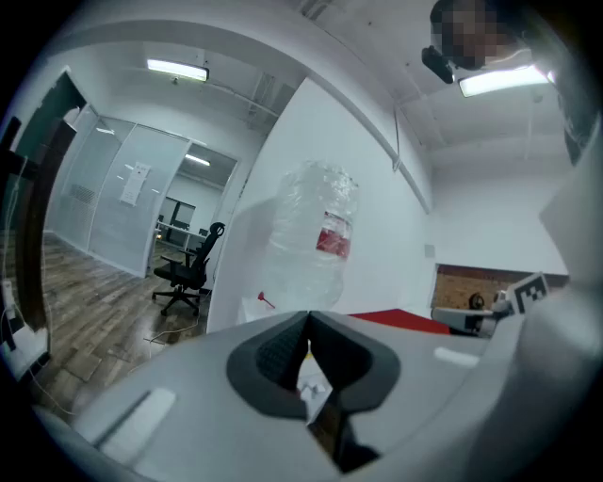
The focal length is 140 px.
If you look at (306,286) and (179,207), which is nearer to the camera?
(306,286)

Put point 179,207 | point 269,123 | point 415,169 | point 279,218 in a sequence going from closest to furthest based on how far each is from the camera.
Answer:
point 279,218 < point 415,169 < point 269,123 < point 179,207

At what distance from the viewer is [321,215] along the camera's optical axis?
0.343 m

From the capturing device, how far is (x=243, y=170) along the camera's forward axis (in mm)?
2203

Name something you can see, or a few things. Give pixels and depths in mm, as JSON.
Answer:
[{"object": "office chair", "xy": [183, 273], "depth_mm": 1285}, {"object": "bottle", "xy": [315, 245], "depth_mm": 334}]

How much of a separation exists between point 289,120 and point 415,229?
1.695 meters

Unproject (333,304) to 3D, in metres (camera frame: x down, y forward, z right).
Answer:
(0.168, 0.349, 0.077)

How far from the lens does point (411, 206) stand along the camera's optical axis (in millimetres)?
1324

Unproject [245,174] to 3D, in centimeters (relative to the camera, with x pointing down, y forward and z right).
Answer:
(-114.8, 222.9, -101.1)

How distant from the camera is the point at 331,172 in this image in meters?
0.355

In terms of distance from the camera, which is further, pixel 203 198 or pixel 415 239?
pixel 203 198

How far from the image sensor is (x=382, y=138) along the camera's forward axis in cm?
92.8

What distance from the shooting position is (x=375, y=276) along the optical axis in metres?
0.947

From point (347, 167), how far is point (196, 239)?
16.236 ft

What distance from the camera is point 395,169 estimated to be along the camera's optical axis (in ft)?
3.559

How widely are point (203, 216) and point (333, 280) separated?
512.1cm

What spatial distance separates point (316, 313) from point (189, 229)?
5.309 m

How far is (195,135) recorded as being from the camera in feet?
5.524
